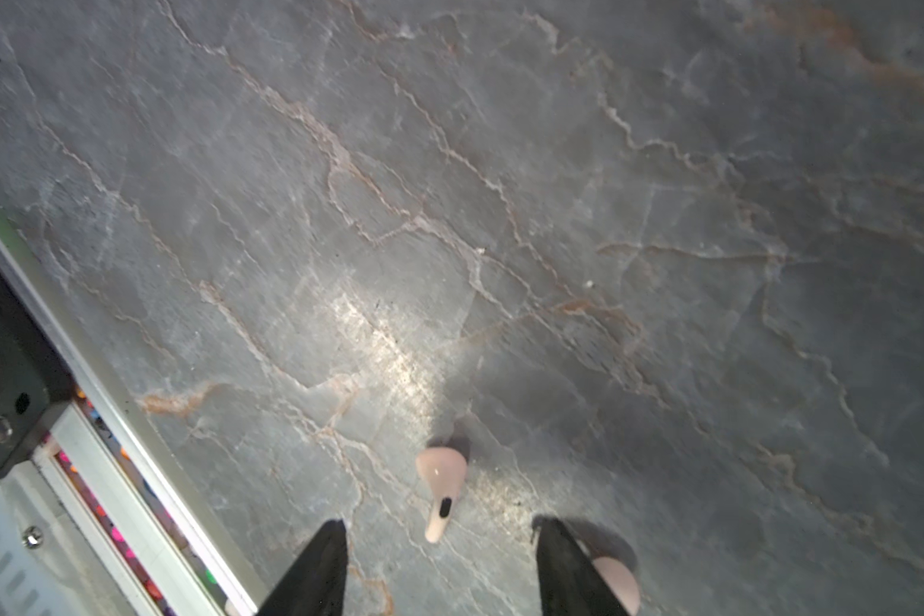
| claw tip to the pale pink earbud located at (626,584) distance | 0.066 m |
